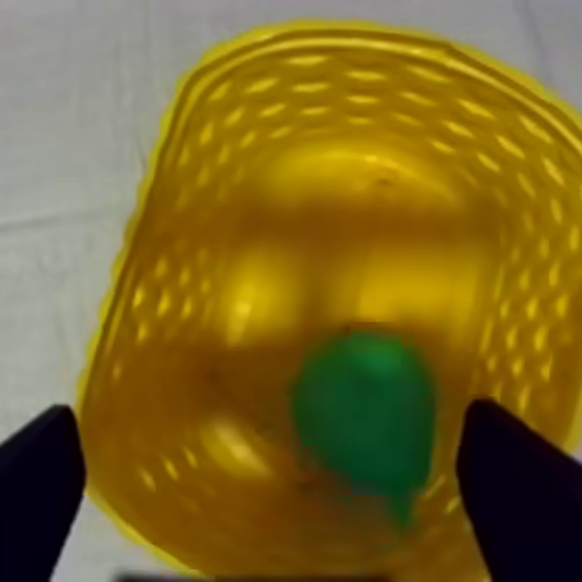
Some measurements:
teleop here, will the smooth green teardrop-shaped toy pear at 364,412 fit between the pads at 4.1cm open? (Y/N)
N.
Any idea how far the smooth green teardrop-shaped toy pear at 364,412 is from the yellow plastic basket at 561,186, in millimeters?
Around 128mm.
